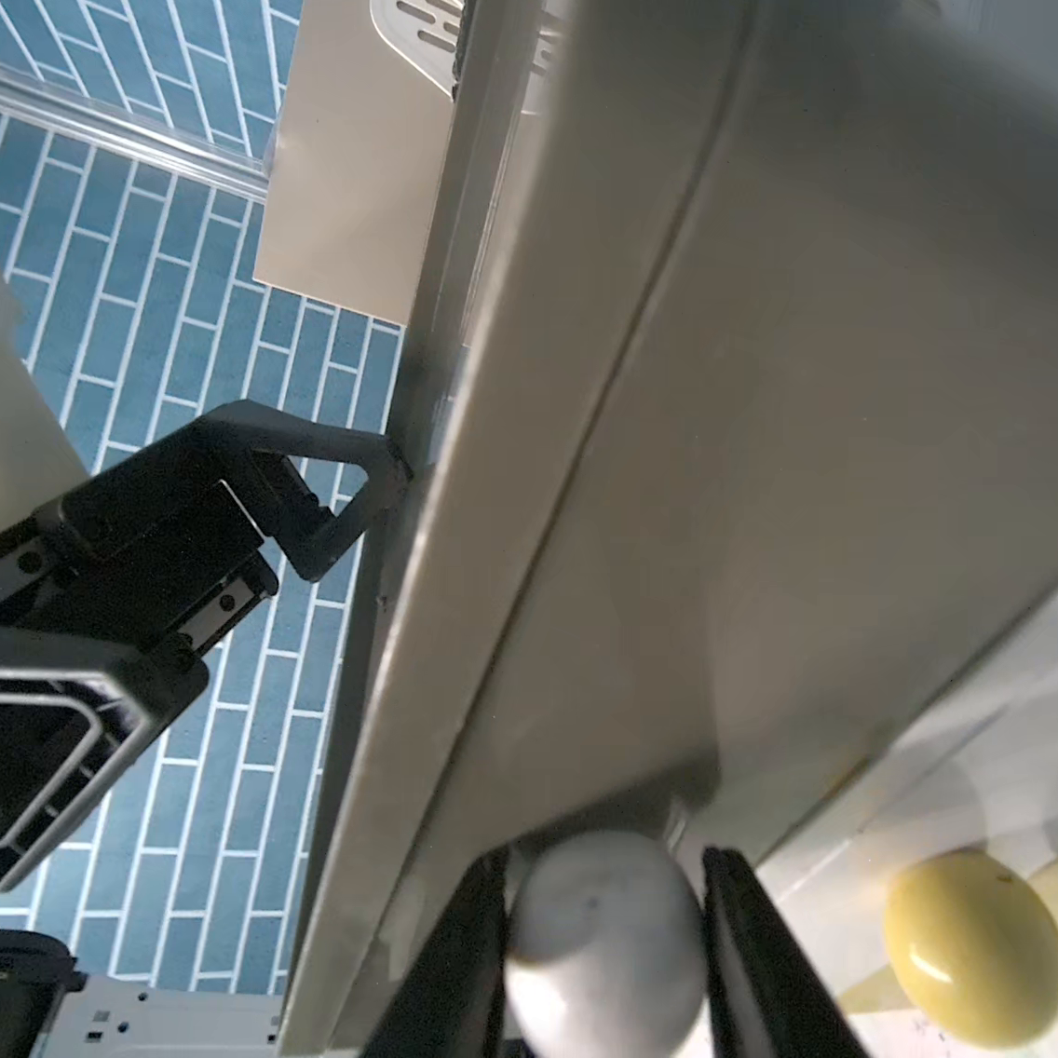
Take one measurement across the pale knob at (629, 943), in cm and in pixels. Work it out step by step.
Actual size: about 2.5 cm
Endpoints: (509, 943), (703, 943)
Size in pixels = 703 - 509 = 194 px
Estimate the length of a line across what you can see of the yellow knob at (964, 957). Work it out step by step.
Actual size: about 2.8 cm
Endpoints: (901, 987), (1054, 916)
Size in pixels = sqrt((1054 - 901)^2 + (987 - 916)^2) = 169 px
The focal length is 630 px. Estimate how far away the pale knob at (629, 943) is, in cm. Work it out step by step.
Depth = focal length * actual size / size in pixels = 630 * 2.5 / 194 = 8.1 cm
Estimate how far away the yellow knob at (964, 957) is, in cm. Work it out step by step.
Depth = focal length * actual size / size in pixels = 630 * 2.8 / 169 = 10.4 cm
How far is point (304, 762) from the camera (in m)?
0.750
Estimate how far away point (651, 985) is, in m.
0.077
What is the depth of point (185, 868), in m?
0.697
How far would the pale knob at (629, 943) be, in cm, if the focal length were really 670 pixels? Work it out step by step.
Depth = focal length * actual size / size in pixels = 670 * 2.5 / 194 = 8.6 cm
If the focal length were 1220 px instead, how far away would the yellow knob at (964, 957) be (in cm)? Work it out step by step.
Depth = focal length * actual size / size in pixels = 1220 * 2.8 / 169 = 20.2 cm
